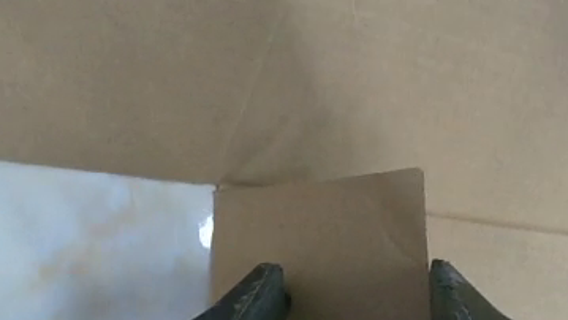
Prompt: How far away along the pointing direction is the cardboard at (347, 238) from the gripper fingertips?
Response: 5 millimetres

